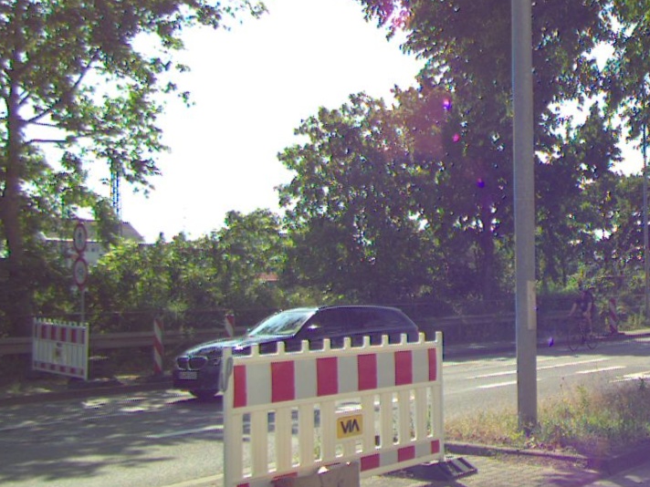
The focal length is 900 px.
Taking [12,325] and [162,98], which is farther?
[162,98]

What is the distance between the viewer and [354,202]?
95.2 feet

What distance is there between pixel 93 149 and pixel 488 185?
13842 millimetres

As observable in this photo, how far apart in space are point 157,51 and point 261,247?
6.58 meters

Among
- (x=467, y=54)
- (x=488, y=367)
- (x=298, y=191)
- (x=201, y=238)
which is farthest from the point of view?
(x=298, y=191)

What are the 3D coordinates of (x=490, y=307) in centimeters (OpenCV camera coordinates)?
(522, 195, 2798)

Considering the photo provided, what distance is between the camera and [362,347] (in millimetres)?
6601

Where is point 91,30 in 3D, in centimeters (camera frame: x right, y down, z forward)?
(-441, -401, 1911)

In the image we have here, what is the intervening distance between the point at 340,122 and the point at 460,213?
23.3 feet

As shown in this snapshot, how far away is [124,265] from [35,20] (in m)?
5.73

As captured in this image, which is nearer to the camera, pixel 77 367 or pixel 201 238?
pixel 77 367

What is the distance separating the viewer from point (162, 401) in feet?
45.2

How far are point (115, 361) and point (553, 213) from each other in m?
18.1

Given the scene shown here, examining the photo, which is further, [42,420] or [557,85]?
[557,85]

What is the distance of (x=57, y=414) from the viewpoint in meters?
12.9

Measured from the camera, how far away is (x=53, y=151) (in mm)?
23578

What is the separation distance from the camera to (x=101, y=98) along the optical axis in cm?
2447

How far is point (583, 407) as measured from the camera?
30.8 feet

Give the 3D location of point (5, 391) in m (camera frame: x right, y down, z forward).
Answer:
(-5.19, 2.40, 16.52)

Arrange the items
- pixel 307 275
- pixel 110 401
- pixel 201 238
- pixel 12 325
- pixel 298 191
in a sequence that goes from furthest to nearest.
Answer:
pixel 298 191 → pixel 307 275 → pixel 201 238 → pixel 12 325 → pixel 110 401

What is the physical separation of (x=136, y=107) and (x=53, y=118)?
1885mm

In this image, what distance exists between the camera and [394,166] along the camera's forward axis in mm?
28372

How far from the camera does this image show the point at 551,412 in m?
8.57
